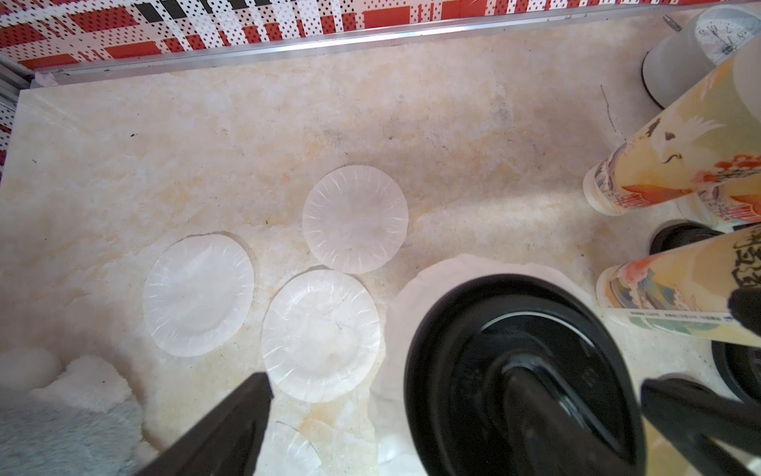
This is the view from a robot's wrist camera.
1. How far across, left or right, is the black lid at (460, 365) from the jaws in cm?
right 2.7cm
